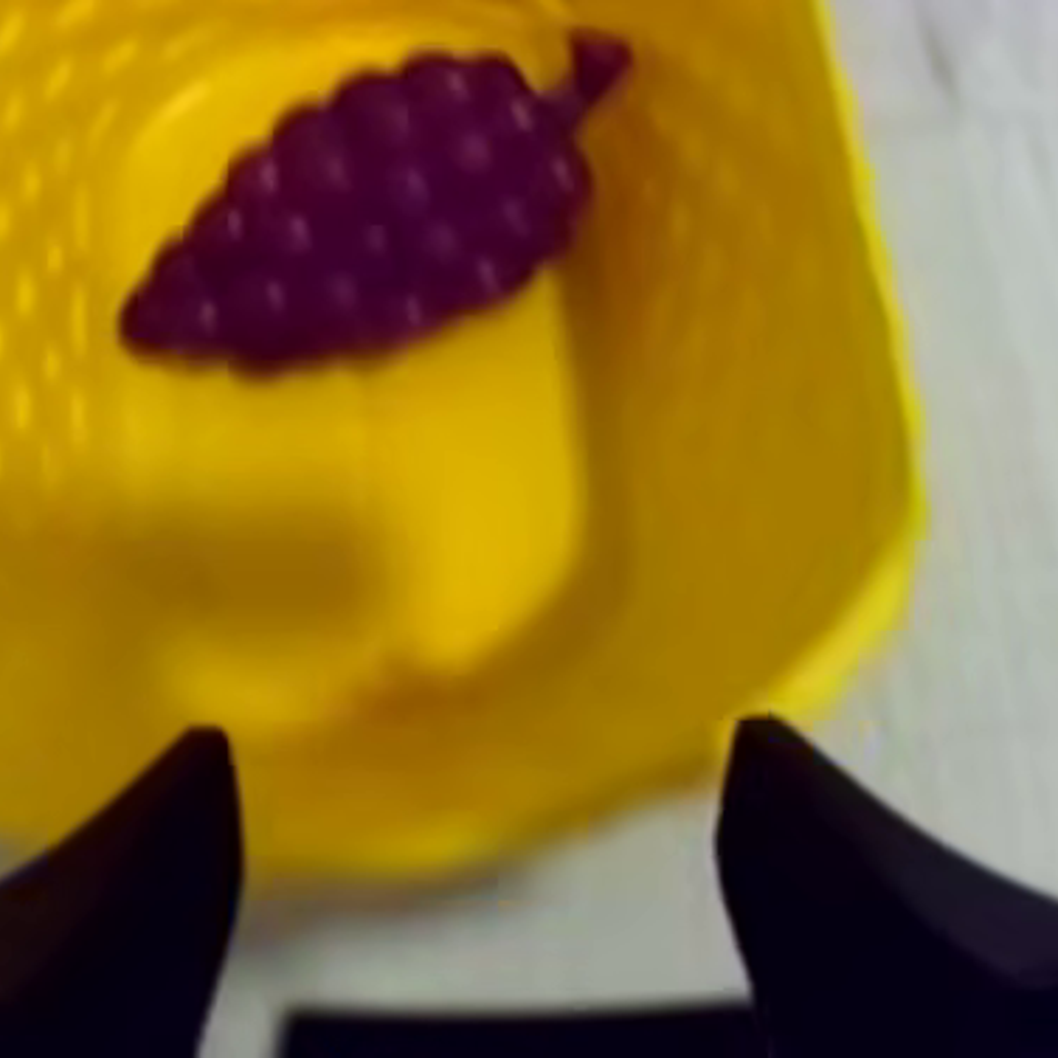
For this photo, is the grapes or the basket closer to the camera? Tell me briefly.
The basket is in front.
What is the real-world size of the grapes at its longest? Tell me briefly.
12.8cm end to end.
